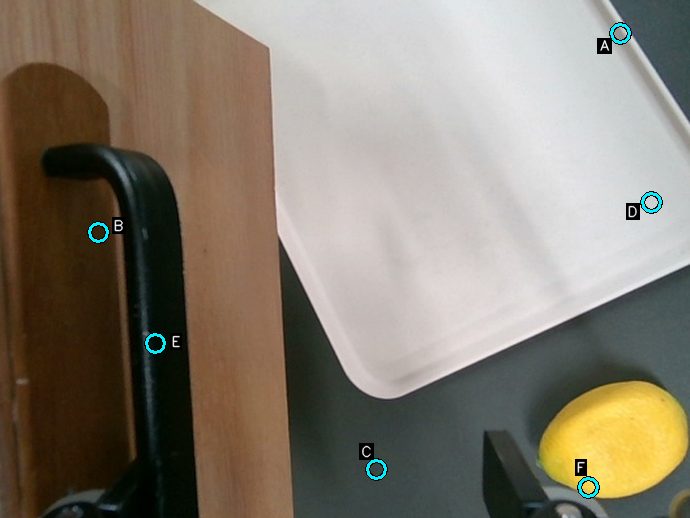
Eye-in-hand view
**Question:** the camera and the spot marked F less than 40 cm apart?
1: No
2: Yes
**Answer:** 2

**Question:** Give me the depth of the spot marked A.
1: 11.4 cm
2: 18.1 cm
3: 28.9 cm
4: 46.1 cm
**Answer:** 3

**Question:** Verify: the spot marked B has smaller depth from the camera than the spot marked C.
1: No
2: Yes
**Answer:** 2

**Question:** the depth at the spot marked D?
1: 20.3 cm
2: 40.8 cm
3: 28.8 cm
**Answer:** 3

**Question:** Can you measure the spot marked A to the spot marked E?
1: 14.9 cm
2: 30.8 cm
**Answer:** 2

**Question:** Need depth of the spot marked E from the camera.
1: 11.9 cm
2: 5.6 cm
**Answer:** 1

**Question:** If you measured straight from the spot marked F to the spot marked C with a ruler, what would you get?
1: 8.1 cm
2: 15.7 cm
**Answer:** 2

